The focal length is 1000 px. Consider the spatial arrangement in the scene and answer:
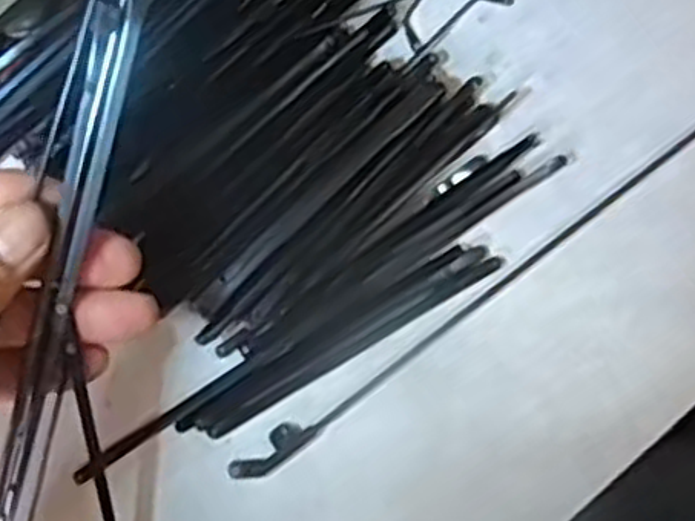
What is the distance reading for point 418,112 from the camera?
30.9 centimetres

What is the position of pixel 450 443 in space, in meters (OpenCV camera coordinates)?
(0.029, 0.052, 0.300)

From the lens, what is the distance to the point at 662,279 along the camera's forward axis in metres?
0.311

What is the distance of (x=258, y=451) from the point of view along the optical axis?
296 mm

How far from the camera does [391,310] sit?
0.304 m

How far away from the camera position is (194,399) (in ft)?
0.975

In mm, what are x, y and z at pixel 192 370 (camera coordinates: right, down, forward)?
(-46, 32, 299)

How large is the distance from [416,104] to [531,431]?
101 mm

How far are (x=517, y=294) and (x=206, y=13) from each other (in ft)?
0.423

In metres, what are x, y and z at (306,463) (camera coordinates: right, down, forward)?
(-0.013, 0.058, 0.298)

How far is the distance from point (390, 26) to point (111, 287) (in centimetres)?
12.3

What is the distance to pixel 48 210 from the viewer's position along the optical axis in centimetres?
24.0

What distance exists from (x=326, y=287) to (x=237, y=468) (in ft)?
0.190

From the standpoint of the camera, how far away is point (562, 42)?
1.039ft

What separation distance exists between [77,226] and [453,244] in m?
0.117

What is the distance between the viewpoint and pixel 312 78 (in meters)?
0.306

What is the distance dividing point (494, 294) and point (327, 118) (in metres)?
0.072

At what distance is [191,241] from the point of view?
0.980 ft
